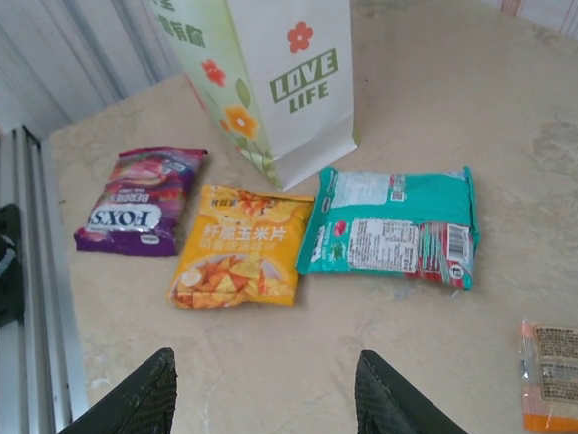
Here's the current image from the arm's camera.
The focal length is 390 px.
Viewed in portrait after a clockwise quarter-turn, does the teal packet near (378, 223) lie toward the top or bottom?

bottom

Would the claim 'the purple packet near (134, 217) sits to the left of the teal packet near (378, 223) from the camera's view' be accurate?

yes

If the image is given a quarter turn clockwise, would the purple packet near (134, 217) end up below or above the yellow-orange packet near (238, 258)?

above

